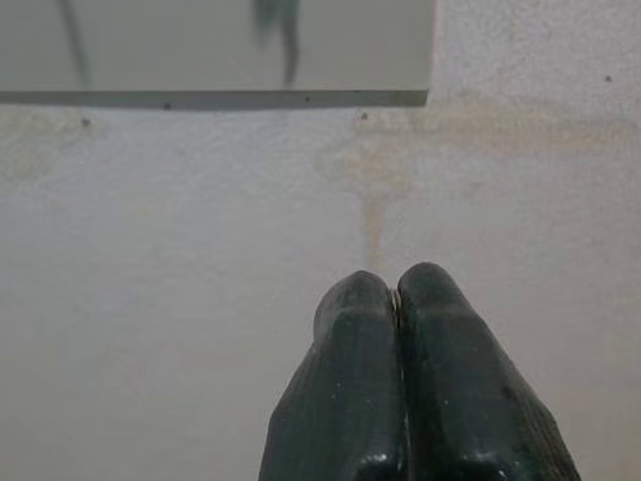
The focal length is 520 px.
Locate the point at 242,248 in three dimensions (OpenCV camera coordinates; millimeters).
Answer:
(-50, 5, 342)

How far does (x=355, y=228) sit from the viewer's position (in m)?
0.328

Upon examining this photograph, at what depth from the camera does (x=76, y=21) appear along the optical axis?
0.284 meters

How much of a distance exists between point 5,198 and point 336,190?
0.210 metres

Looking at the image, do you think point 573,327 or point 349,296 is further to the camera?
point 573,327

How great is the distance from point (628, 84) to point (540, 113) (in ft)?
0.156

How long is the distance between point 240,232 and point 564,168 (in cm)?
20.1

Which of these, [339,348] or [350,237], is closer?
[339,348]

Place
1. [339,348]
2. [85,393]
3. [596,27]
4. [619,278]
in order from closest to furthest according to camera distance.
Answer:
1. [339,348]
2. [596,27]
3. [619,278]
4. [85,393]

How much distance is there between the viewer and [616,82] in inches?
10.89

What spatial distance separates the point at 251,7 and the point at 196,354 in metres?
0.240

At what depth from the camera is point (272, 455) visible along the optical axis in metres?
0.061

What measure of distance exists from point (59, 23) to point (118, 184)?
0.091 metres

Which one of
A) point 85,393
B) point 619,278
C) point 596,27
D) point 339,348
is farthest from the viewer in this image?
point 85,393

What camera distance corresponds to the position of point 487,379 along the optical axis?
6.4 cm

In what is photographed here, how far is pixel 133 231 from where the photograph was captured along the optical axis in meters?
0.343

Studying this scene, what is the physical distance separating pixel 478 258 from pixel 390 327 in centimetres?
27.0

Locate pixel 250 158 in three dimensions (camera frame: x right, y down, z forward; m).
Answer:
(-0.041, -0.048, 0.313)

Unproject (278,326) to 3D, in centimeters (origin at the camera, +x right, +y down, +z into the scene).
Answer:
(-3.0, 6.1, 36.8)

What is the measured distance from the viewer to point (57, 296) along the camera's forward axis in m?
0.372

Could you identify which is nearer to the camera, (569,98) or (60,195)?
(569,98)

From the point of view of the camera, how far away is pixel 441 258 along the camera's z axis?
0.333m

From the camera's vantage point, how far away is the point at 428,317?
0.254 feet
